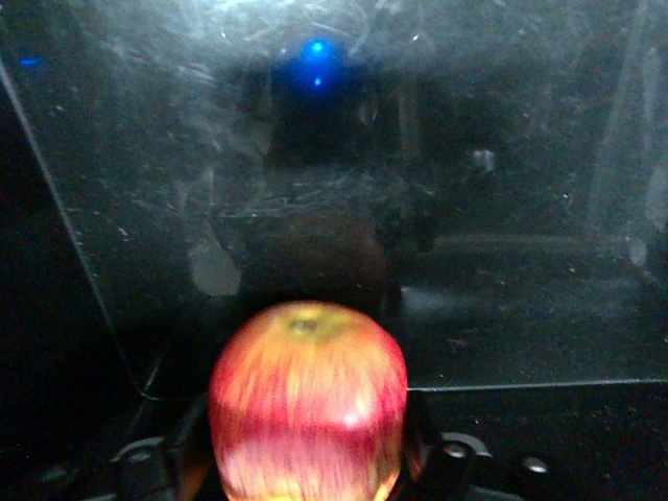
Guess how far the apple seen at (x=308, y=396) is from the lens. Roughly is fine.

12 cm

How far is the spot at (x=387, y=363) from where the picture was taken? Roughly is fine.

13 cm

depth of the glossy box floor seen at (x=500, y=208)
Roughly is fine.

15 cm

